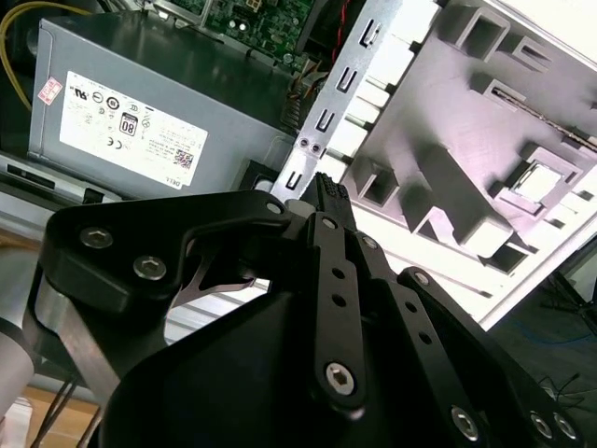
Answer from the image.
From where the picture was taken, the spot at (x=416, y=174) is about 38.0 cm away.
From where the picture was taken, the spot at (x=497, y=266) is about 39.8 cm away.
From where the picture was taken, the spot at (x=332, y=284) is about 8.9 cm away.
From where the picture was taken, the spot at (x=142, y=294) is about 7.0 cm away.
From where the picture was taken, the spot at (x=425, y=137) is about 35.9 cm away.
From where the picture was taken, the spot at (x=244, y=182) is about 21.0 cm away.
